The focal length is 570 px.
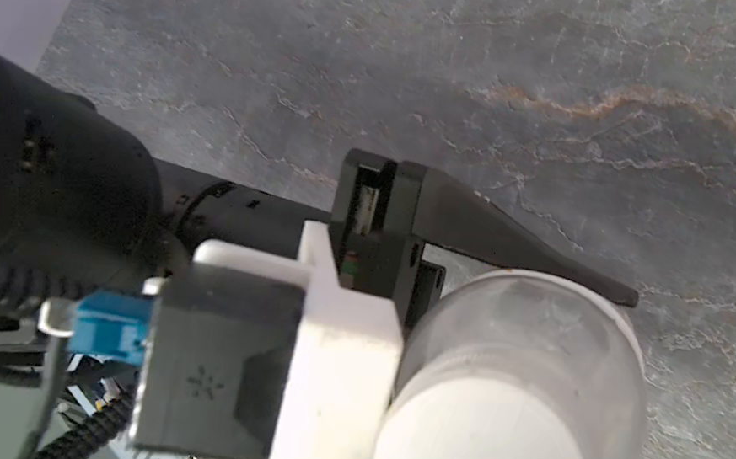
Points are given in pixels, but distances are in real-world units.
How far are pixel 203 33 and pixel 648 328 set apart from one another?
0.413 meters

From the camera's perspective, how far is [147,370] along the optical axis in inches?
4.17

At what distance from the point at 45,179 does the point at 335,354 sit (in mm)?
102

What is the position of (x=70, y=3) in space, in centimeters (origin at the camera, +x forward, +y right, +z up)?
(62.3, -26.8, 19.1)

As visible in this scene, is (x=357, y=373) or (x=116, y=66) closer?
(x=357, y=373)

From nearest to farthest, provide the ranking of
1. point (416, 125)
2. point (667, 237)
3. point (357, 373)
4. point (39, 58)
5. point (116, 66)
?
point (357, 373) → point (667, 237) → point (416, 125) → point (116, 66) → point (39, 58)

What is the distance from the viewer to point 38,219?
16.7cm

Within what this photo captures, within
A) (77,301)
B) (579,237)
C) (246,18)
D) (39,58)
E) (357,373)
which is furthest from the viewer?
(39,58)

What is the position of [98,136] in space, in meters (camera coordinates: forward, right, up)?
(0.190, -0.077, 0.024)

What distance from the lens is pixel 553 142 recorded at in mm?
341

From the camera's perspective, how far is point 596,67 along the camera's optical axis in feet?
1.105

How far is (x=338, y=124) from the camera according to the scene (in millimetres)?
428

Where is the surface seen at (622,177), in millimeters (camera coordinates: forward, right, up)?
(314, 149, 29)

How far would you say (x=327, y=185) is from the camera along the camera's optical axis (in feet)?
1.387

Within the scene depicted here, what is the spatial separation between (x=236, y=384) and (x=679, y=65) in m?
0.310

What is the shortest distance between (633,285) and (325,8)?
0.974ft

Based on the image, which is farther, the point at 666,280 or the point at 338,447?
the point at 666,280

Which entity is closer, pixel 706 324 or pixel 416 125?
pixel 706 324

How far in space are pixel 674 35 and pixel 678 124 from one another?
50mm

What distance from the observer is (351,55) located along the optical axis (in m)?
0.435

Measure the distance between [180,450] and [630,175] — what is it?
284 millimetres

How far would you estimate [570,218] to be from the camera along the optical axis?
325mm

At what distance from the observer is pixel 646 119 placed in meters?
0.314
